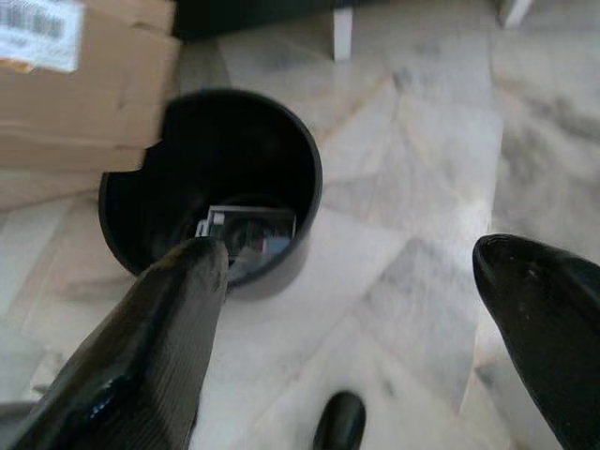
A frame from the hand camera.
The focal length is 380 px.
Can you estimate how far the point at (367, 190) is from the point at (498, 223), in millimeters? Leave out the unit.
250

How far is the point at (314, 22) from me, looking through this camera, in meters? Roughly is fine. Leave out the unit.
0.89

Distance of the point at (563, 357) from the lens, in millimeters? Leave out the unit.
68

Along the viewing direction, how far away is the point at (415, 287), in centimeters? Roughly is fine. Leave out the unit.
67

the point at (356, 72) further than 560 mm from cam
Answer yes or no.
Yes

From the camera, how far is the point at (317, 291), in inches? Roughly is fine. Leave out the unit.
26

